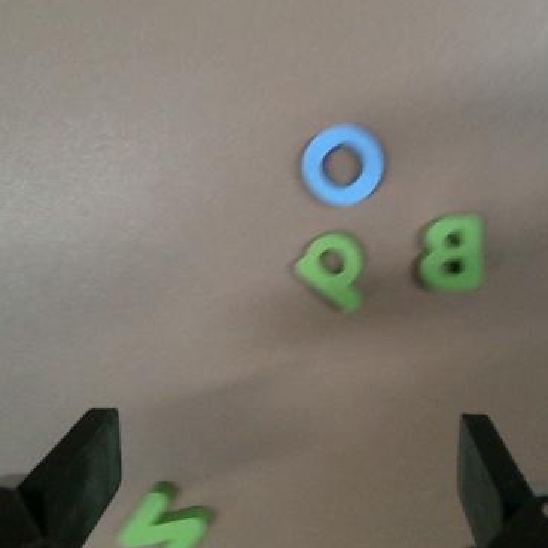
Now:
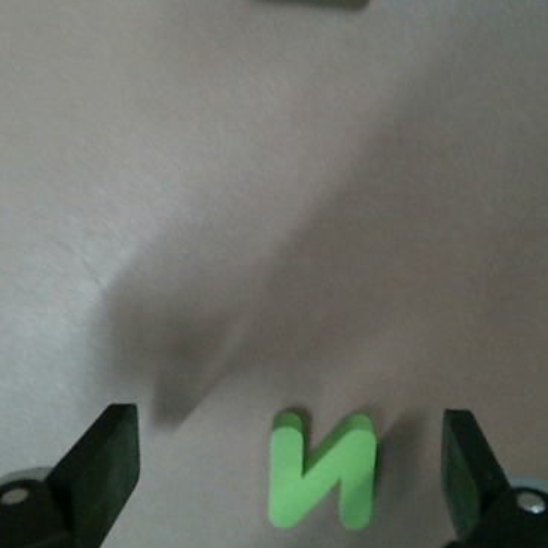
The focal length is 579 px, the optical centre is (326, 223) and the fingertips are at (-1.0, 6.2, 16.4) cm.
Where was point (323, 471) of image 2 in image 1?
[164, 529]
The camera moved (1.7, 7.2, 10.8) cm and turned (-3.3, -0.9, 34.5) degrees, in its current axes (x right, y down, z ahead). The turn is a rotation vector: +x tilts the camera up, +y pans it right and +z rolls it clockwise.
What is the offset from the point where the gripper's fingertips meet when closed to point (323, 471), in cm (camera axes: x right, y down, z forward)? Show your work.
In image 1: (164, 529)
Lens distortion: too large to triangulate
Estimated depth ≈ 16.3 cm
Right of the camera = (x - centre x) × depth / focal length = (323 - 326) × 16.3 / 579 = -0.1 cm
Down from the camera = (y - centre y) × depth / focal length = (471 - 223) × 16.3 / 579 = 7.0 cm
From the fingertips = (right, down, depth) - fingertips = (-0.1, 7.0, 16.3) - (-1.0, 6.2, 16.4) = (0.9, 0.8, -0.1) cm
Would closing now pinch that exact spot? yes
